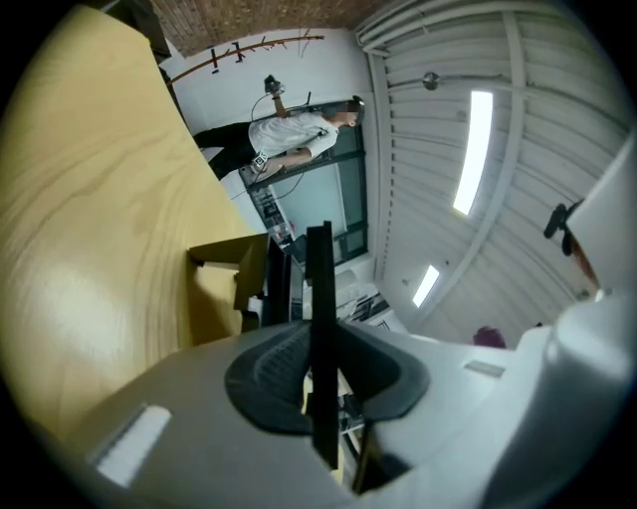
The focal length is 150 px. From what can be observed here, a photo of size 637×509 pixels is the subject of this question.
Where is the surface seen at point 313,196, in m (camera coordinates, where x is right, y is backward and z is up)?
(-0.131, -2.640, 0.975)

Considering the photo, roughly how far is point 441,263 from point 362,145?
2.474 metres

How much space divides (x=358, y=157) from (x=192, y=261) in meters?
3.011

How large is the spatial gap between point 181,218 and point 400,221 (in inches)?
125.00

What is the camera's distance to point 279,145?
3.145ft

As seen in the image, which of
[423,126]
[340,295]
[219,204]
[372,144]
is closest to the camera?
[219,204]

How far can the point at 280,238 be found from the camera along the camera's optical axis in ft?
8.897

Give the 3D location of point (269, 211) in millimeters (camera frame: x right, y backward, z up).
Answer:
(-887, -2491, 672)

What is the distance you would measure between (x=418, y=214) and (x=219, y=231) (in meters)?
2.754

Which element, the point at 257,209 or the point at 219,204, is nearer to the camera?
the point at 219,204

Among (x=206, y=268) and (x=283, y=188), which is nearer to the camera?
(x=206, y=268)

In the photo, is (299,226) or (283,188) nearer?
(283,188)

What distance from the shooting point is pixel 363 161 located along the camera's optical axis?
2.546 metres

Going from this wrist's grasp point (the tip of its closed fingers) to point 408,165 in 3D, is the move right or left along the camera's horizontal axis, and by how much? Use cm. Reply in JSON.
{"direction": "right", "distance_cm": 137.6}

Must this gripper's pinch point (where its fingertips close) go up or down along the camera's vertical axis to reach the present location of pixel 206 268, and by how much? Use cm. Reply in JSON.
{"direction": "up", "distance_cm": 3.1}

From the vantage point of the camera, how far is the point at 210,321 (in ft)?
0.393

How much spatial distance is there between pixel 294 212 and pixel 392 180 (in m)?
1.918

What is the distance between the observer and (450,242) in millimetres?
1791

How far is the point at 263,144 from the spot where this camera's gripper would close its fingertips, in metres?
1.229

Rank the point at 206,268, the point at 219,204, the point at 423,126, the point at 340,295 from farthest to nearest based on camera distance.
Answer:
the point at 340,295
the point at 423,126
the point at 219,204
the point at 206,268

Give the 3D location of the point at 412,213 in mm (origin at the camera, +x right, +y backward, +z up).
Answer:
(1610, -2343, 639)

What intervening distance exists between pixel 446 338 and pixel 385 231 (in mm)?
2758

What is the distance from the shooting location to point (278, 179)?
2.144 metres

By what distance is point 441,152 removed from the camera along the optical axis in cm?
137.0

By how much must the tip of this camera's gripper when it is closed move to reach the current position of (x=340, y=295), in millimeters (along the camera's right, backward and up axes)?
(506, -3514, -1097)

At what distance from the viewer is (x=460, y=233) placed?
158.3 cm

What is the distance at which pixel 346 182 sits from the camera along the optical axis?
8.921 feet
